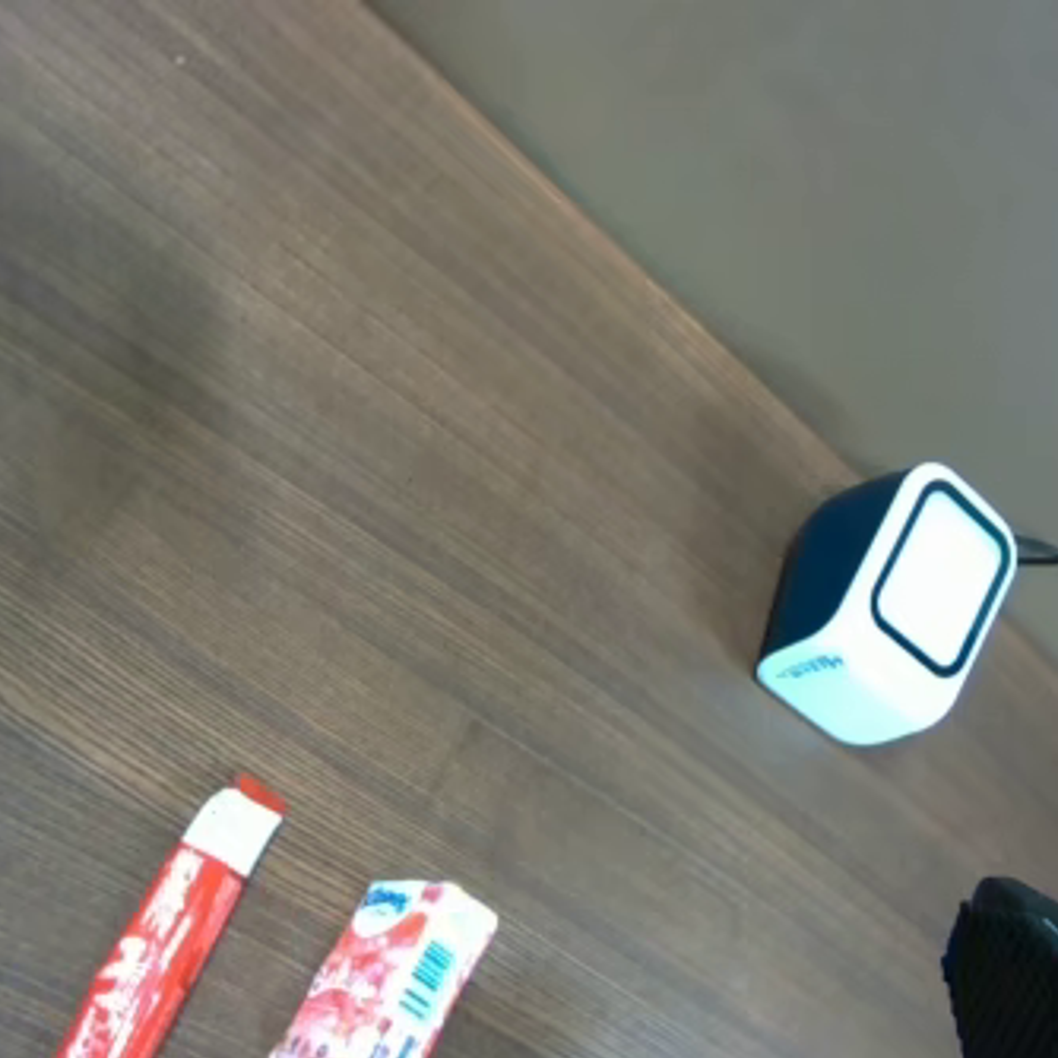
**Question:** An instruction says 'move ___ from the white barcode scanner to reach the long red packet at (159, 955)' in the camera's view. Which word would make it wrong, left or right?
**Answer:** Right.

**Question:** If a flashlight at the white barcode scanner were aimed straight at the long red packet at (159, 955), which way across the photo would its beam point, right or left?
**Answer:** Left.

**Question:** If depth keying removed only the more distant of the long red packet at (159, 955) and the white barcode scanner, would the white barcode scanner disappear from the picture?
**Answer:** Yes.

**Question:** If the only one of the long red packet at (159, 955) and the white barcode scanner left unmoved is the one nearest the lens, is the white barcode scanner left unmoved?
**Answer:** No.

